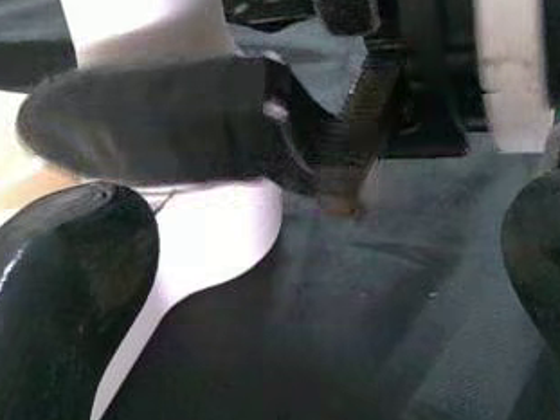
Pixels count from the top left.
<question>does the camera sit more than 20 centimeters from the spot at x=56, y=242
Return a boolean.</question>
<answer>False</answer>
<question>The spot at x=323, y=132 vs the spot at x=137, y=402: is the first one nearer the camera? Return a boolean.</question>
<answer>True</answer>
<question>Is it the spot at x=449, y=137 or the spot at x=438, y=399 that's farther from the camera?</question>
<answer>The spot at x=438, y=399.</answer>
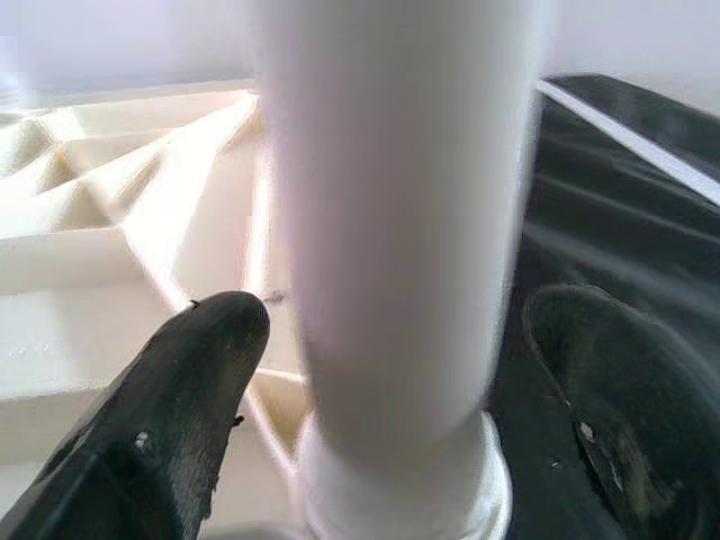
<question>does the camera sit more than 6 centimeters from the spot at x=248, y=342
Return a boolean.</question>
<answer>True</answer>
